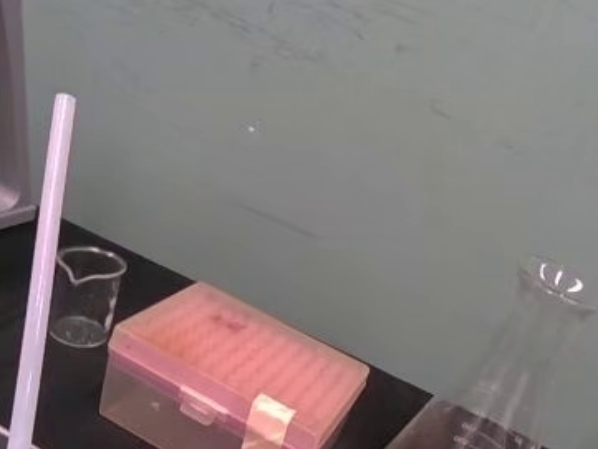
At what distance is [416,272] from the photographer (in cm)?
71.0

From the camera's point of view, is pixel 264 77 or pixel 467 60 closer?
pixel 467 60

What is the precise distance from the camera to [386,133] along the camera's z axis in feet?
2.27

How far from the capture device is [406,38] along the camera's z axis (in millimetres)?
665

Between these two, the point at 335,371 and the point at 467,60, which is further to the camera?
the point at 467,60

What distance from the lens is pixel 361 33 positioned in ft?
2.23

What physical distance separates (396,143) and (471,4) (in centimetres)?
15.0

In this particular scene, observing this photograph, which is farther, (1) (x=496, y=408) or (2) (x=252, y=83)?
(2) (x=252, y=83)

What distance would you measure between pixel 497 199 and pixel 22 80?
0.45 metres

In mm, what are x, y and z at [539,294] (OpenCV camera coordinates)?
(108, 31, 286)

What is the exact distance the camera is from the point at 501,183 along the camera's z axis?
65.8 cm

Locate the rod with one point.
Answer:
(33, 362)

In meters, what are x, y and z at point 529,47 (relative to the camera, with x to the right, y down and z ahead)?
(0.217, -0.166, 0.623)

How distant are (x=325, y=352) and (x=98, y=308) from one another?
135mm

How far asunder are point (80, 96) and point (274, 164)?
0.26 metres

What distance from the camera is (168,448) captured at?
0.33 metres

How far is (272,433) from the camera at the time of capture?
298mm

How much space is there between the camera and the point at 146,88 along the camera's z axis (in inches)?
30.96
